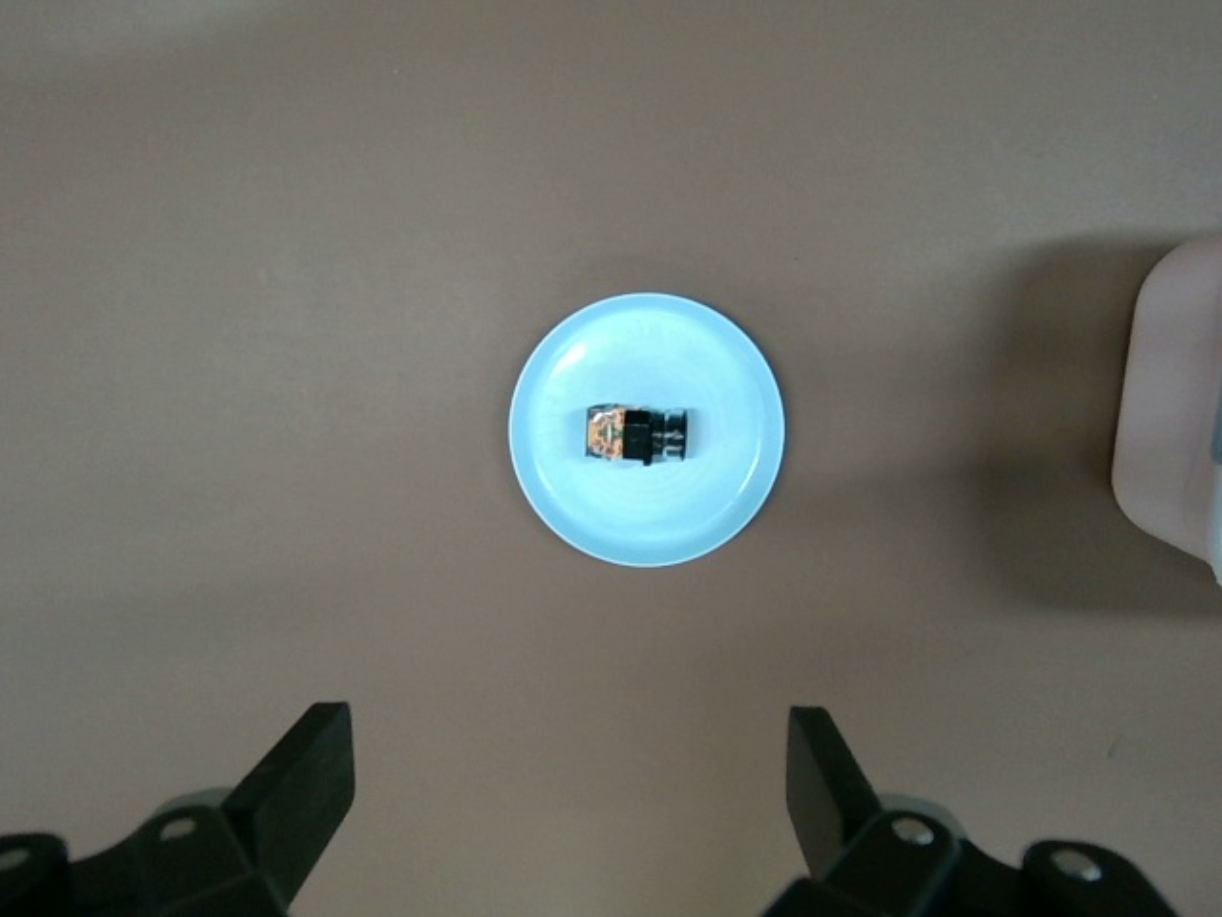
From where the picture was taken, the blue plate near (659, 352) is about 501 millimeters away.
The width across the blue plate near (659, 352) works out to 187 millimeters.
